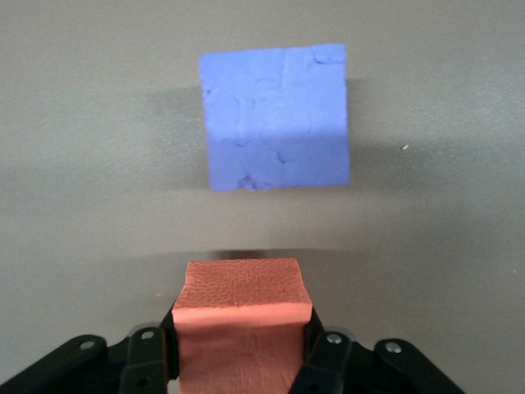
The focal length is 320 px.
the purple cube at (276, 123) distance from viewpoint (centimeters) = 13
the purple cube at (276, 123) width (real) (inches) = 2
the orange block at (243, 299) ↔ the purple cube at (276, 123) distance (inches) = 3
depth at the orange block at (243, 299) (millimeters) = 128
